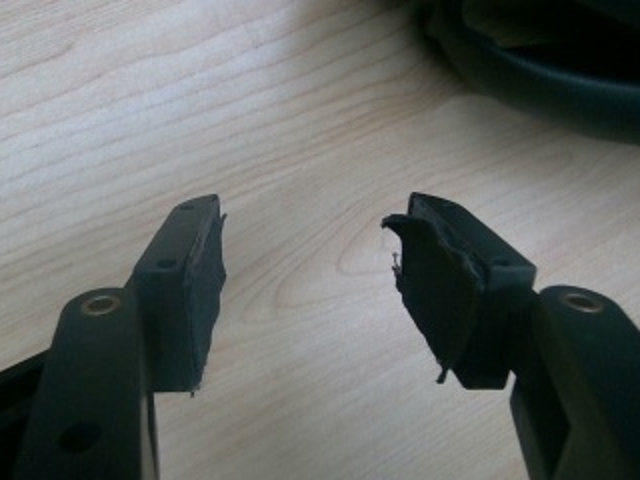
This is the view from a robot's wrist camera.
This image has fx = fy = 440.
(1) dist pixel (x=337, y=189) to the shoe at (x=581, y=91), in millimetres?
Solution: 92 millimetres
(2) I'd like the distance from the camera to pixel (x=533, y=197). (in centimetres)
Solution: 20.8 centimetres
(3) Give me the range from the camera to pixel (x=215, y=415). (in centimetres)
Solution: 16.7 centimetres
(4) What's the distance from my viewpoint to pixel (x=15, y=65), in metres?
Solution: 0.162 metres
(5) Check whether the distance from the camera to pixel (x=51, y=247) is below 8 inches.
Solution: yes
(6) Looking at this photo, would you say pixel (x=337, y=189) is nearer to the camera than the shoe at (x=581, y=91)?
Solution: no
